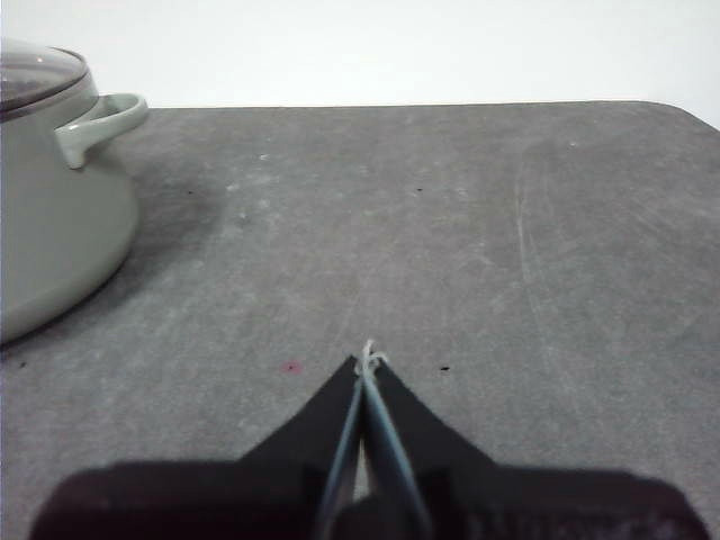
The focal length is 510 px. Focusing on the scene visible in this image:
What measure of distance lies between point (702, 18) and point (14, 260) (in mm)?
789

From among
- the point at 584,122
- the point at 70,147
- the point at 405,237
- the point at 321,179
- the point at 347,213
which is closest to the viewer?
the point at 70,147

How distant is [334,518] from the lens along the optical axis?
0.285 feet

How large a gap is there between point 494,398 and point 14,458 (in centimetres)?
24.3

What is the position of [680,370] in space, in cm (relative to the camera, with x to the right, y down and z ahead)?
(17.6, 5.8, 28.8)

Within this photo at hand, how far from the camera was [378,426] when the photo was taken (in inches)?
4.00

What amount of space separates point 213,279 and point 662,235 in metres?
0.352

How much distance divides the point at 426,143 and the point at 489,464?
0.544m

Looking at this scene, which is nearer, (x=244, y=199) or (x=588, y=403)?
(x=588, y=403)

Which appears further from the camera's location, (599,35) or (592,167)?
(599,35)

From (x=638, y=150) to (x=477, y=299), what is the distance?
1.133 feet

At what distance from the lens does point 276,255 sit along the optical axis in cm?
39.5

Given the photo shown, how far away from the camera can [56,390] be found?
282 millimetres

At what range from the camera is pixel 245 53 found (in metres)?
0.686

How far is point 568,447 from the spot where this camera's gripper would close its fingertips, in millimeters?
162

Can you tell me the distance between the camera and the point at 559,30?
0.663 meters

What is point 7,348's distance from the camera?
0.312 meters

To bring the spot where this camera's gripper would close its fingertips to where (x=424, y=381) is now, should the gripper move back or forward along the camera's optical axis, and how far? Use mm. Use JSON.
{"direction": "forward", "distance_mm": 151}

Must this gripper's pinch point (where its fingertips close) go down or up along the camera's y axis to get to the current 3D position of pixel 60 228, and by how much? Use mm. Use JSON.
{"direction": "up", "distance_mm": 49}

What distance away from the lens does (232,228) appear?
16.99 inches

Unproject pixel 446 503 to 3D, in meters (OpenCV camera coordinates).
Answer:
(0.009, 0.028, 0.060)

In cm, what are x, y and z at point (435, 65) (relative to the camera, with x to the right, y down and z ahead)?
(9.1, -27.6, 69.2)

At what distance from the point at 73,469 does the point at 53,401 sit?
5.3 centimetres

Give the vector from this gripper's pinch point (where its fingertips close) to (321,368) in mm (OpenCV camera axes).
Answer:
(-28, 32, 160)

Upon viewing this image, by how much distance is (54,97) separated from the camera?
0.946ft

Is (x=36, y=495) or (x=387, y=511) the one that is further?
(x=36, y=495)

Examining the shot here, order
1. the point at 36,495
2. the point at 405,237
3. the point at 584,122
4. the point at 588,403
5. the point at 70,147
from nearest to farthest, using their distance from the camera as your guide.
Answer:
the point at 36,495
the point at 588,403
the point at 70,147
the point at 405,237
the point at 584,122
